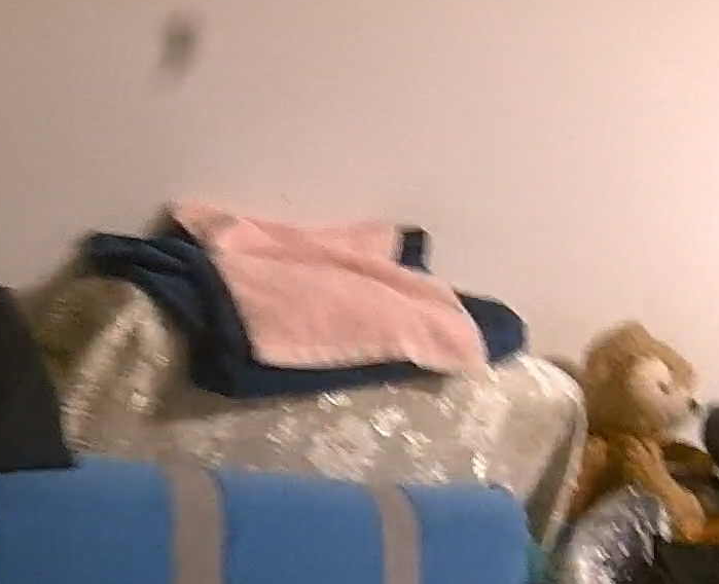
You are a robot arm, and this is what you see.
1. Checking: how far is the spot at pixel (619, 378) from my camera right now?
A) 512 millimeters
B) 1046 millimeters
B
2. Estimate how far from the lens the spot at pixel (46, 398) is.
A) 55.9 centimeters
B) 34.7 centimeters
A
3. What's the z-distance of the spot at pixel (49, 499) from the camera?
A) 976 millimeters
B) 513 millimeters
B
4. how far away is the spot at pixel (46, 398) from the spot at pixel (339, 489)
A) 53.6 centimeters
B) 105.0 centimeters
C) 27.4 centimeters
C
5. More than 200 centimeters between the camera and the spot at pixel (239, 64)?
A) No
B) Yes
A
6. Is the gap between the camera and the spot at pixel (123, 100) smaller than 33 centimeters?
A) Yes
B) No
B
